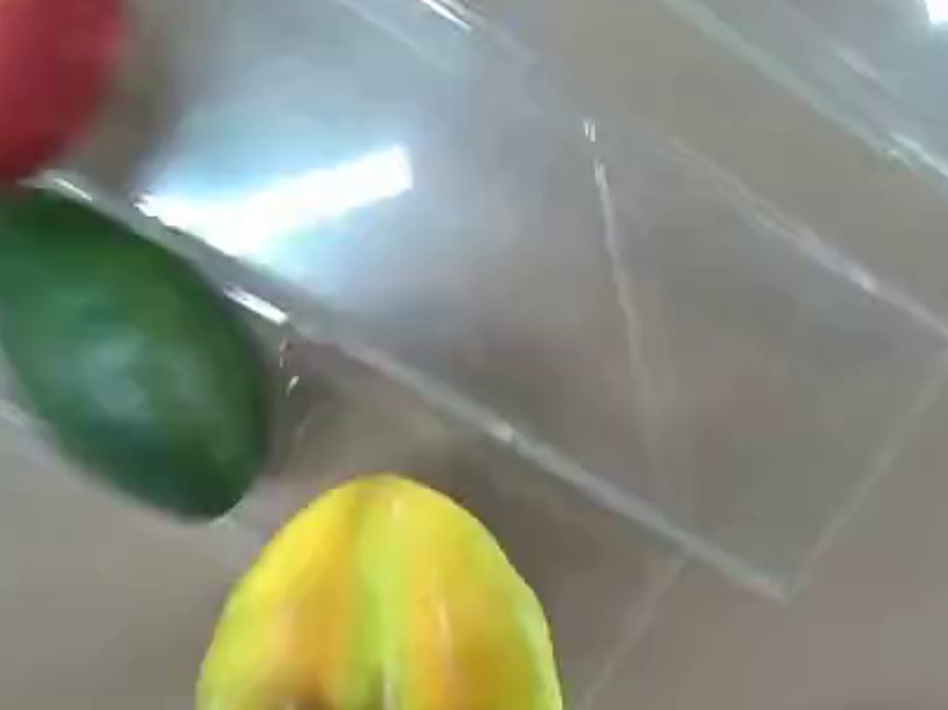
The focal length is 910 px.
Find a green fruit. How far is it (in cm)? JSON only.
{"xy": [125, 377], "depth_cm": 21.7}
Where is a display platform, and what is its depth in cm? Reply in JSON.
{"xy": [666, 306], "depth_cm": 30.5}
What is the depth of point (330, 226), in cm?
29.2
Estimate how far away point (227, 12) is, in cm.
27.5
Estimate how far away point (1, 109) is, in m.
0.14
